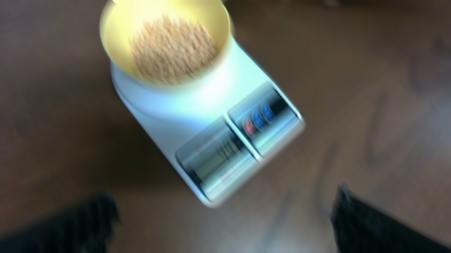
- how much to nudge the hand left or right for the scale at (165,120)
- left by 6.5 centimetres
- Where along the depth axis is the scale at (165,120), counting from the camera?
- 24.5 centimetres
